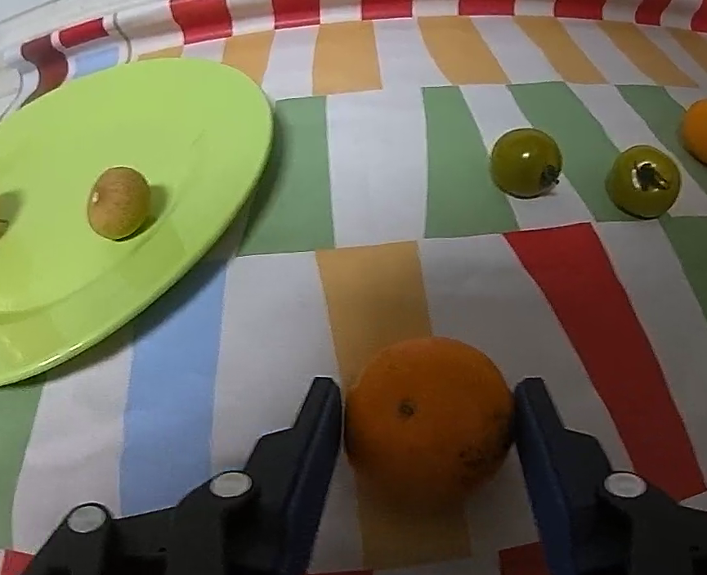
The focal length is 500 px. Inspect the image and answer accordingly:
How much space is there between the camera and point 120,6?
30.3cm

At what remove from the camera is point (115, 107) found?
25.6 centimetres

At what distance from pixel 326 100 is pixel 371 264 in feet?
0.395

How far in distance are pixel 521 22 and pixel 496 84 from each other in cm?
10.7

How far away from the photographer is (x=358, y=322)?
161 millimetres

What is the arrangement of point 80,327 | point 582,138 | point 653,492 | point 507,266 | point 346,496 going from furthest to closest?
point 582,138
point 507,266
point 80,327
point 346,496
point 653,492

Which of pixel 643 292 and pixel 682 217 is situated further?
pixel 682 217

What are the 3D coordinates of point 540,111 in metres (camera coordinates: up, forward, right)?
(0.091, 0.234, 0.094)

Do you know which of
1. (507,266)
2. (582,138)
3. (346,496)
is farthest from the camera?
(582,138)

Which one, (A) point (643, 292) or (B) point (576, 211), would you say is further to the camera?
(B) point (576, 211)

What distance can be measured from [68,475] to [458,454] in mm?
120

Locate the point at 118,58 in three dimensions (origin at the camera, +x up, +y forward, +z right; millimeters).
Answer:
(170, 328, -187)

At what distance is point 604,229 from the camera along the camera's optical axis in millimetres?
178

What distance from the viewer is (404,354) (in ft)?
0.380

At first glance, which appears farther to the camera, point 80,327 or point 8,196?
point 8,196

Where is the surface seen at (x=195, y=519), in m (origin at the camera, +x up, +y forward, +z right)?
(-0.037, 0.072, -0.026)

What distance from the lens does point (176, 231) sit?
177 mm

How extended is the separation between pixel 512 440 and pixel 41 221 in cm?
22.2

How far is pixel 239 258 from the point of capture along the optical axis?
0.184 meters

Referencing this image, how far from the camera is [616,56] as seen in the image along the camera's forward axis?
27.7 cm

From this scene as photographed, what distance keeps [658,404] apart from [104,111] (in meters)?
0.304

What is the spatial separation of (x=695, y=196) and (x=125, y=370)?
244mm

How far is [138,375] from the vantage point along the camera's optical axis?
0.155m
